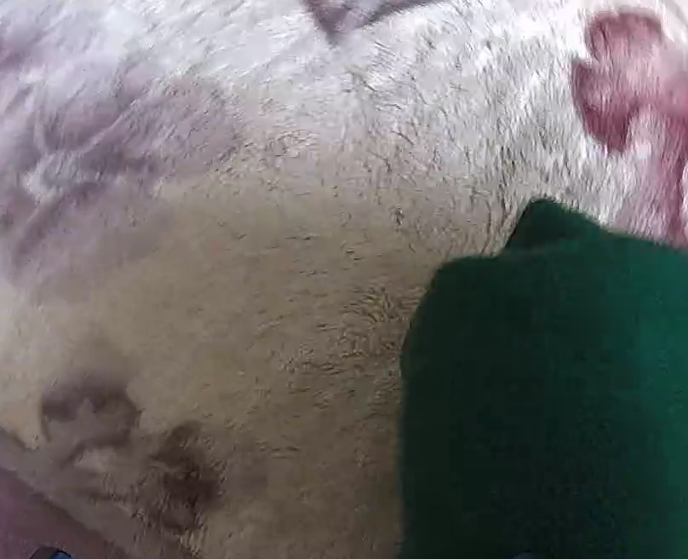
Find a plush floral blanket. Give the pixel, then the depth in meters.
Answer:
[200,227], 0.219 meters

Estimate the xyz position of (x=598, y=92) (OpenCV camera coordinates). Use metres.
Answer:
(0.165, -0.129, 0.300)

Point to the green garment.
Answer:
[610, 464]

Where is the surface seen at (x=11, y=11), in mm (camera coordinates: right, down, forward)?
(-210, -197, 269)

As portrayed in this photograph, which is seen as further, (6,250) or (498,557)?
(6,250)

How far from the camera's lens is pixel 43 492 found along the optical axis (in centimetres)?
16.8

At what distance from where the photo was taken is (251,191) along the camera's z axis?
22.9 centimetres

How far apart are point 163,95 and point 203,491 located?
0.628 feet

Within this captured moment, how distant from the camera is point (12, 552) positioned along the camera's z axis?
156 millimetres

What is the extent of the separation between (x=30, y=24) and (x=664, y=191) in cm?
40.0

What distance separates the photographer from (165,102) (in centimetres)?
24.4

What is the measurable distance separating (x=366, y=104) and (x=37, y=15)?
0.220m

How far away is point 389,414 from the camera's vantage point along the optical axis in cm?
20.0

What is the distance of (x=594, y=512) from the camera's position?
0.323ft

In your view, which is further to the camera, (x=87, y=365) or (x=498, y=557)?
(x=87, y=365)

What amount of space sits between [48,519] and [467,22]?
35.1 cm

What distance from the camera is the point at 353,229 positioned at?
8.99 inches

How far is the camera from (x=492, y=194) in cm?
24.8

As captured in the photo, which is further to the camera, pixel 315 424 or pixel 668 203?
pixel 668 203
